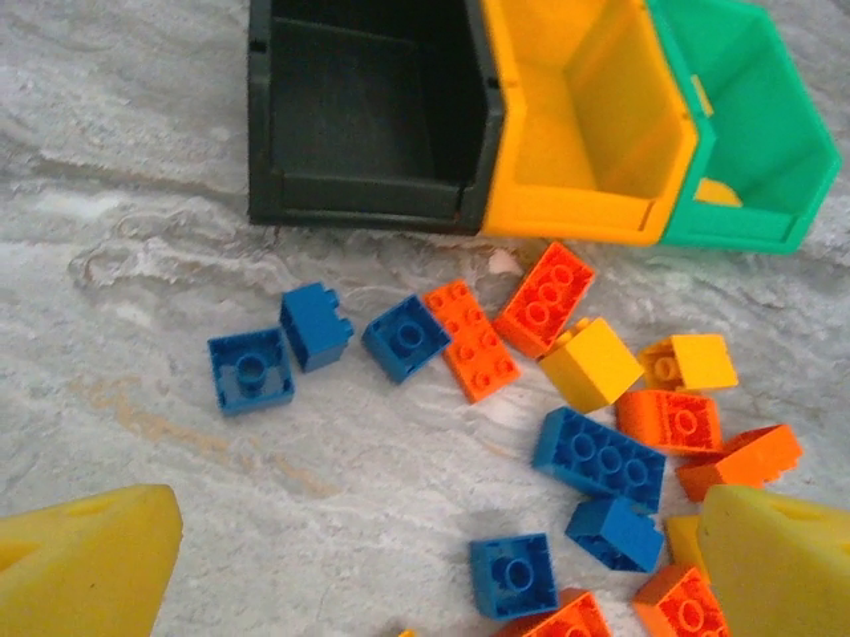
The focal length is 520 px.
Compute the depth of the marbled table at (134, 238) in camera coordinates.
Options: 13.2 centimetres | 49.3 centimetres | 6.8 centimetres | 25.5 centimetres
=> 25.5 centimetres
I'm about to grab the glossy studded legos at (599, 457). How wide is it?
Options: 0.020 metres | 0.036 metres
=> 0.036 metres
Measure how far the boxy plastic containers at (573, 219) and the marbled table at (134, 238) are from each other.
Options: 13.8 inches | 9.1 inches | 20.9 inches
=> 9.1 inches
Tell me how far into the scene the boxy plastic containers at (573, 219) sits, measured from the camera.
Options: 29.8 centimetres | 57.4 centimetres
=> 29.8 centimetres
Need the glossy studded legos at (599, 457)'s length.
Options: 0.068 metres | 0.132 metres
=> 0.068 metres
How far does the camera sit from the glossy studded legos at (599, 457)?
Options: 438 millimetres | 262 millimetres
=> 262 millimetres
